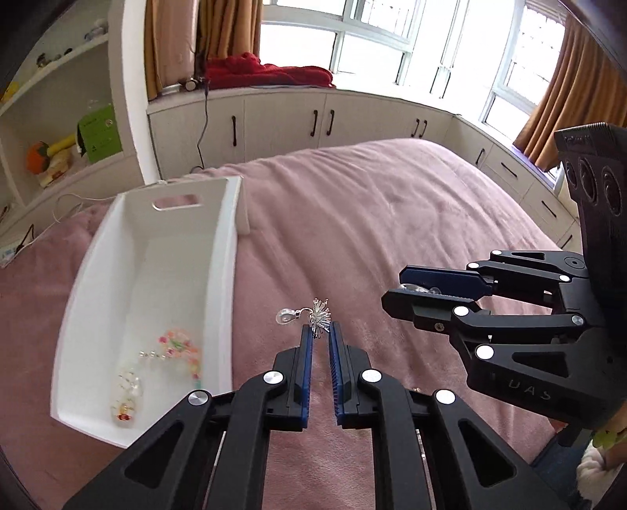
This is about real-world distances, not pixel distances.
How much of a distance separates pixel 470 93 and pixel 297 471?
2640mm

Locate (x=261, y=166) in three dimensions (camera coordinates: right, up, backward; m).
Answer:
(-0.114, 0.218, -0.459)

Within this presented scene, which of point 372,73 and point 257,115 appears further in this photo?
point 372,73

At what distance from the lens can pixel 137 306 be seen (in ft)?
0.82

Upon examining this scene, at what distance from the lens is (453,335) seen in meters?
0.09

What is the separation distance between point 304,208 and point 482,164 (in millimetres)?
1501

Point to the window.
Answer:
(371, 57)

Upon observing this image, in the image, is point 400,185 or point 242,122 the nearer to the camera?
point 400,185

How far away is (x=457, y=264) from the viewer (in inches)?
13.82

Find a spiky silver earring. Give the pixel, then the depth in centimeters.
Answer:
[321,316], 12.9 centimeters

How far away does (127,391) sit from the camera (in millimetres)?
184

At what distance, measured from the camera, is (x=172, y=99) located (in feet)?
1.93

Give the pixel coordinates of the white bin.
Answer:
(231,251)

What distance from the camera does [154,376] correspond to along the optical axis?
207 millimetres

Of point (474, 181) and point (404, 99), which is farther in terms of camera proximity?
point (404, 99)

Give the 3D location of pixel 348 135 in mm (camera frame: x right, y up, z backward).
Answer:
(157, 660, -1038)

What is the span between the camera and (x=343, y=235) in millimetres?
354

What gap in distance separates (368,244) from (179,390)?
12.42 inches

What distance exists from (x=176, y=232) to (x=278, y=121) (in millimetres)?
750

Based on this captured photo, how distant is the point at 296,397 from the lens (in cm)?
7.4
